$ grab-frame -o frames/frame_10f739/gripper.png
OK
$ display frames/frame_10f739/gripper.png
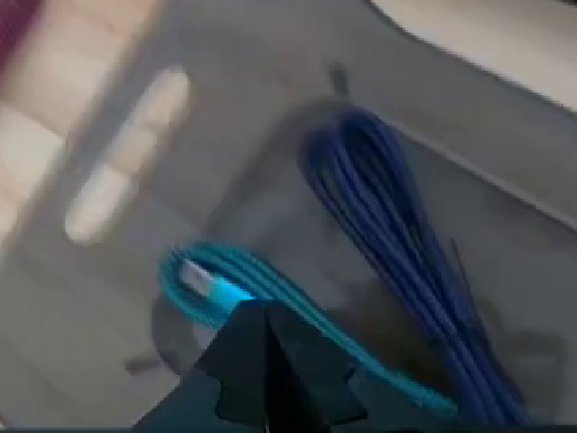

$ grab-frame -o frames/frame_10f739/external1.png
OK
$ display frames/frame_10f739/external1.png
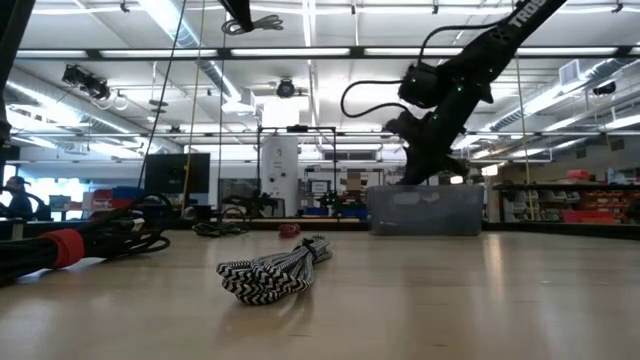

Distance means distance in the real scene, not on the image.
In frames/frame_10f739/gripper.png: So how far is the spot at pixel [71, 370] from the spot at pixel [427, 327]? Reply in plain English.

Measured point to point, the spot at pixel [71, 370] and the spot at pixel [427, 327] are 14.2 cm apart.

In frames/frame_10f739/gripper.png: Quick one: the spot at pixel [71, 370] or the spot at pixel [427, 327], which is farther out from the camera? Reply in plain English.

When the spot at pixel [427, 327] and the spot at pixel [71, 370] are compared by camera distance, the farther is the spot at pixel [71, 370].

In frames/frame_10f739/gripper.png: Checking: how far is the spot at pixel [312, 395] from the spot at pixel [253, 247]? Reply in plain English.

The actual distance between the spot at pixel [312, 395] and the spot at pixel [253, 247] is close to 13.1 cm.

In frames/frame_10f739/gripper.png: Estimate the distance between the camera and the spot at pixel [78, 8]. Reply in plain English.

Relative to the camera, the spot at pixel [78, 8] sits at a depth of 23.7 cm.

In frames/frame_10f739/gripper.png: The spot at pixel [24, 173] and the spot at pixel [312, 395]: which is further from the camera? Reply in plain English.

Of the spot at pixel [24, 173] and the spot at pixel [312, 395], the one sitting further away is the spot at pixel [24, 173].

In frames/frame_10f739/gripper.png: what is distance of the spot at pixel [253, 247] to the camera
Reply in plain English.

Seen from the camera, the spot at pixel [253, 247] lies at a depth of 19.8 cm.

